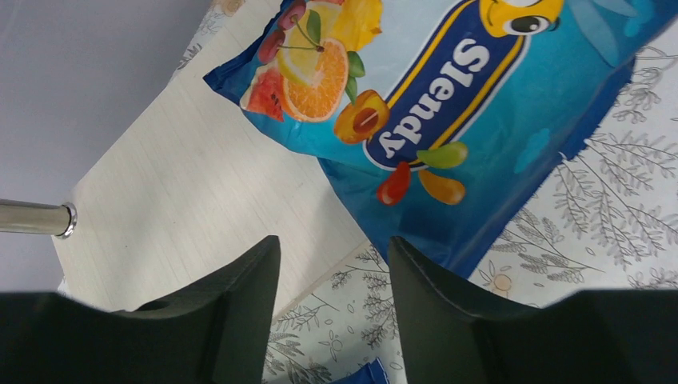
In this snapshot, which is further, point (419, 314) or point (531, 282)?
point (531, 282)

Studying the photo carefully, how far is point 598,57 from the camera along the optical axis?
0.448ft

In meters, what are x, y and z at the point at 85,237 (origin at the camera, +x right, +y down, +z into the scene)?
(-0.210, 0.034, 0.279)

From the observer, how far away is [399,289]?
0.117m

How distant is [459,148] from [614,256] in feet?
0.460

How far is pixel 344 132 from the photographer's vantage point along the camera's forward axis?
0.164 meters

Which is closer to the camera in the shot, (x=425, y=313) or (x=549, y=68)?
(x=425, y=313)

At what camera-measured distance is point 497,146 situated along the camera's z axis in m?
0.142

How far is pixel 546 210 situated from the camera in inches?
8.68

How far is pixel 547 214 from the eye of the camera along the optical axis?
0.220m

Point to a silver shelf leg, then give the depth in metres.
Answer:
(32, 218), 0.263 metres

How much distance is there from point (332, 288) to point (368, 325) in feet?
0.126

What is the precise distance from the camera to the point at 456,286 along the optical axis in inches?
3.45

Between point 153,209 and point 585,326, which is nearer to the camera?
point 585,326

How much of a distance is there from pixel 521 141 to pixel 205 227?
0.197 metres

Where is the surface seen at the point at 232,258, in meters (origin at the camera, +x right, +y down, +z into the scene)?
(-0.070, 0.041, 0.223)

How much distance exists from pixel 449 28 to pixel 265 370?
0.268 m

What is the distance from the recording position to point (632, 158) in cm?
20.8
